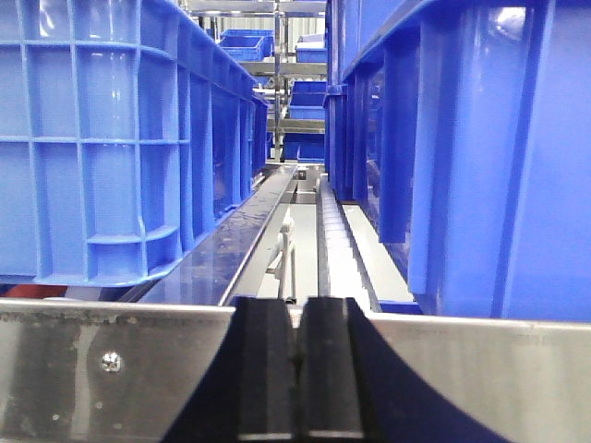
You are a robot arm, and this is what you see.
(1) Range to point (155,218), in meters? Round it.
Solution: ~0.28 m
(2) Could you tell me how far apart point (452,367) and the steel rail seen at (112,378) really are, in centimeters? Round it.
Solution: ~15 cm
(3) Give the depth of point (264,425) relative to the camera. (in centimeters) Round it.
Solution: ~7 cm
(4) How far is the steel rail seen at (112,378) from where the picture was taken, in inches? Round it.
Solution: ~8 in
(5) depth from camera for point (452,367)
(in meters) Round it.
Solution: ~0.20 m
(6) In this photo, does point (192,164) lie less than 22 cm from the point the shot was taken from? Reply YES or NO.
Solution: NO
